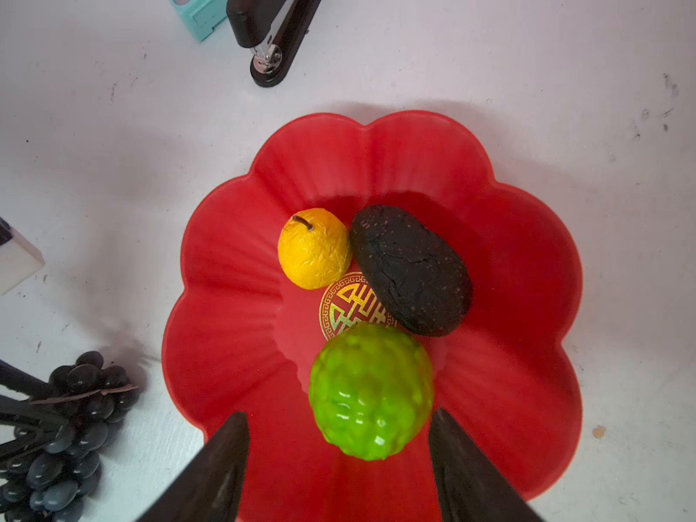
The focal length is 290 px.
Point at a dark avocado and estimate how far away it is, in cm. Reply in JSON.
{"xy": [414, 270], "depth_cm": 16.5}
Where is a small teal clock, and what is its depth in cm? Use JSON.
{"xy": [197, 20], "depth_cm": 28.7}
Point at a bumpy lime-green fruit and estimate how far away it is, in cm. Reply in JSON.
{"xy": [371, 381], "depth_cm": 14.6}
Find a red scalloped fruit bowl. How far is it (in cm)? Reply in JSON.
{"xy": [243, 336], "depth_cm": 22.9}
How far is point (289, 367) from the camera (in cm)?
22.7
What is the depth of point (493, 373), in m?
0.18
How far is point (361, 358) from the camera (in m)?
0.15
